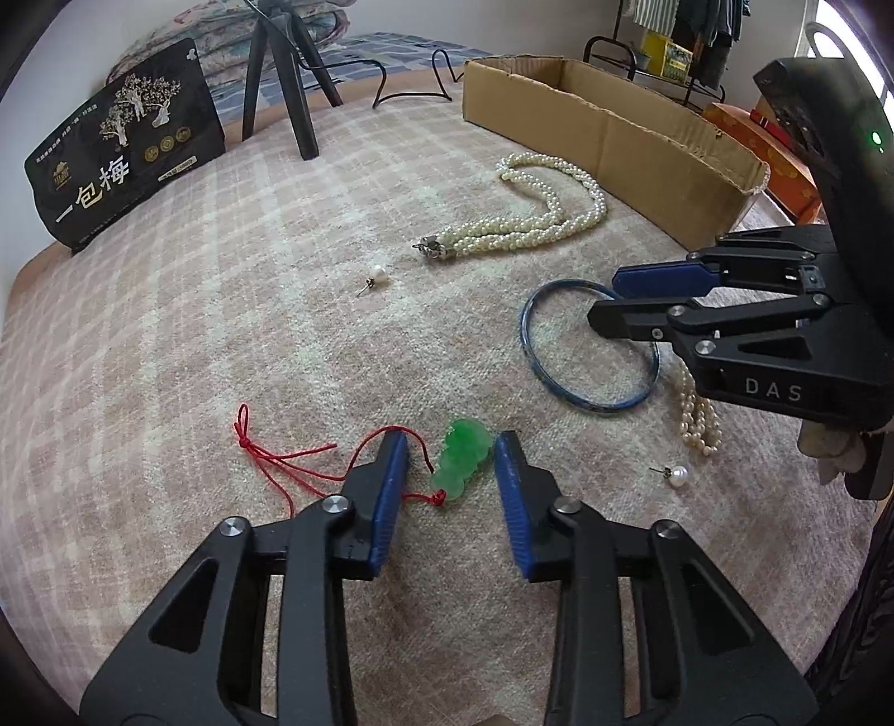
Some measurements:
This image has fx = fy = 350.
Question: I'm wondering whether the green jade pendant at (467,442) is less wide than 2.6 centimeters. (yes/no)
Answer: Yes

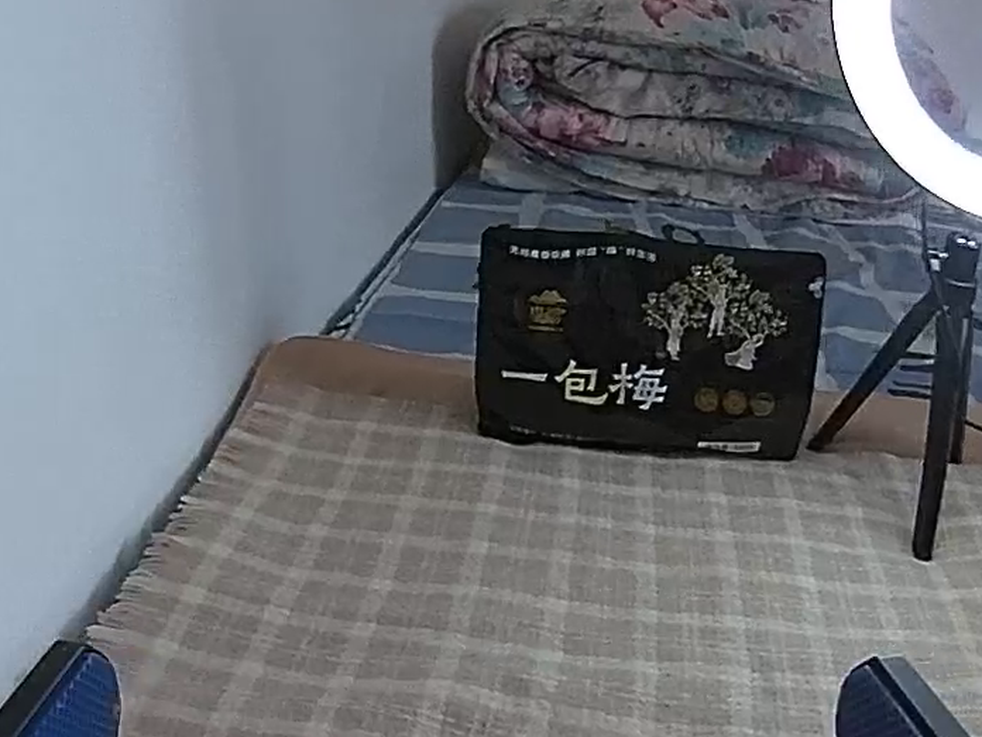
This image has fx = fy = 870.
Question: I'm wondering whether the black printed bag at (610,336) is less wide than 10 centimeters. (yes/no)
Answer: No

